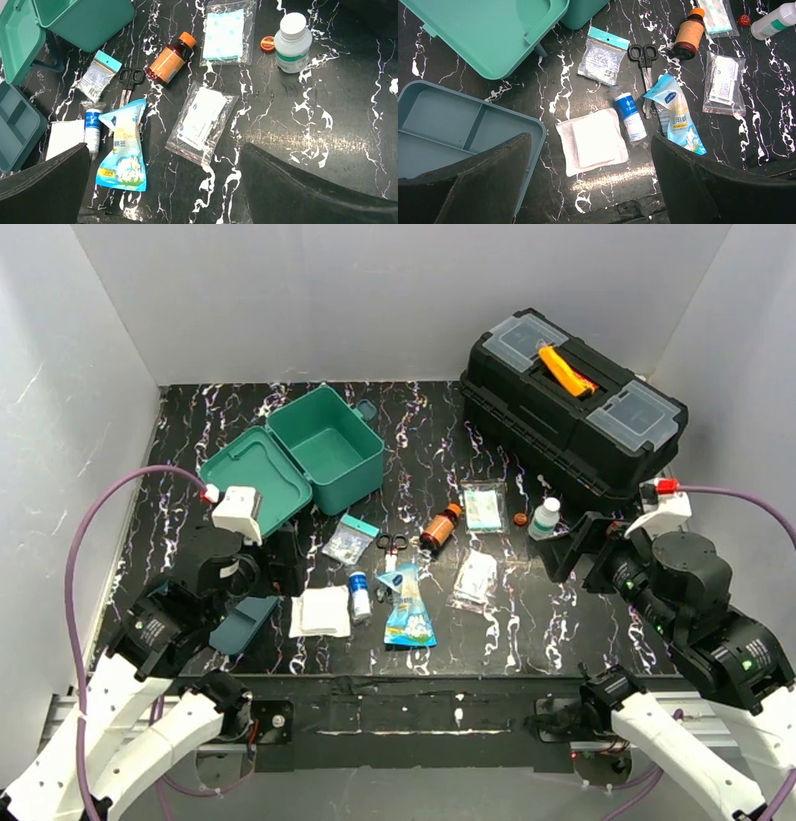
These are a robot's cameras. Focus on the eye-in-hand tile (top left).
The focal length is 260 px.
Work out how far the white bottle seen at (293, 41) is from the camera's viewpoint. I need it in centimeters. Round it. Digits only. 32
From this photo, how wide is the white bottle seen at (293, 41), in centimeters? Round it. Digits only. 4
